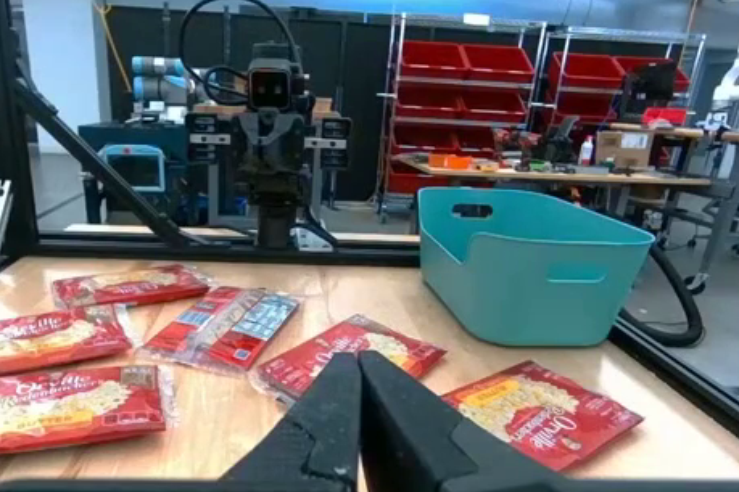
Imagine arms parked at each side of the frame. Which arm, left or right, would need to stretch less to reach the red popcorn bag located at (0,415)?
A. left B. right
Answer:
A. left
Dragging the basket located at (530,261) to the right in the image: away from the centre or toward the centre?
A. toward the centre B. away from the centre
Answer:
B. away from the centre
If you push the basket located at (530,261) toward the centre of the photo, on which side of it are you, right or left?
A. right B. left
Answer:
A. right
